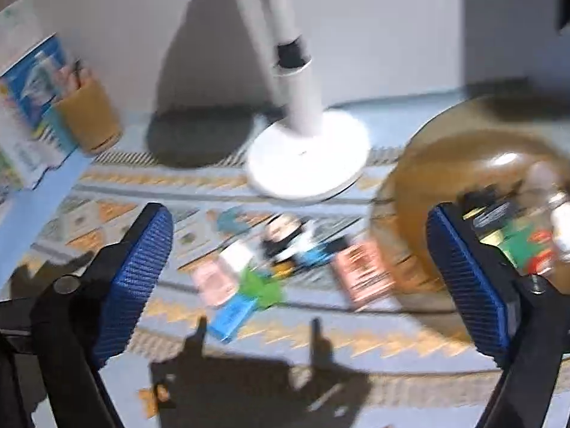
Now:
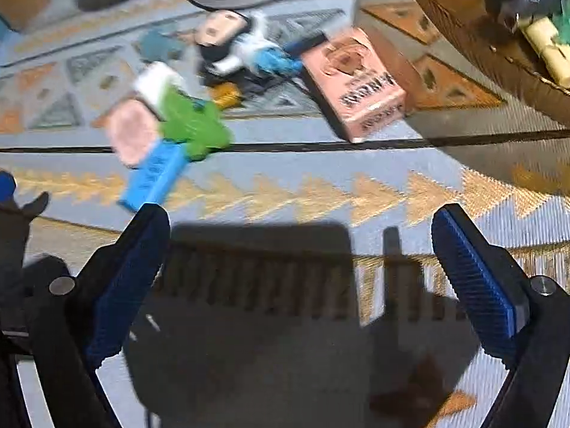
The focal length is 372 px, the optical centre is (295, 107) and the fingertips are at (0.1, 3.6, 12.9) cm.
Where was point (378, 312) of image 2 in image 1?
[362, 402]
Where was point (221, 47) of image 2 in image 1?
[283, 243]
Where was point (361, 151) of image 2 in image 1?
[362, 315]
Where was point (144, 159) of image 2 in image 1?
[225, 304]
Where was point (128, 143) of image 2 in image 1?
[212, 291]
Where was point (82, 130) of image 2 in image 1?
[170, 271]
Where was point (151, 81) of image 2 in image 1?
[233, 255]
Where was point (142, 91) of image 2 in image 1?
[226, 260]
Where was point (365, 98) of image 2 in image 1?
[369, 284]
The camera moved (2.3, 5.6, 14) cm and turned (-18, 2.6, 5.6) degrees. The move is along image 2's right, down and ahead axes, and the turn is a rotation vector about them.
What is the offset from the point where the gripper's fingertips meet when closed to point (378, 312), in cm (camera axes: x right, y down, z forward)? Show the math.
Match in image 1: (362, 402)
Lens distortion: too large to triangulate
Depth ~ 13.9 cm
Right of the camera ~ 3.5 cm
Down from the camera ~ 8.8 cm
From the fingertips = (right, down, depth) - fingertips = (3.5, 8.8, 13.9) - (0.1, 3.6, 12.9) = (3.4, 5.2, 1.0) cm
Between the fingers? no
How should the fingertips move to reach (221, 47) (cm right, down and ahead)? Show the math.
Match in image 1: (283, 243)
Lens distortion: too large to triangulate
Depth ~ 21.9 cm
Right of the camera ~ -4.5 cm
Down from the camera ~ -3.6 cm
From the fingertips = (right, down, depth) - fingertips = (-4.5, -3.6, 21.9) - (0.1, 3.6, 12.9) = (-4.6, -7.2, 9.0) cm
Between the fingers? no
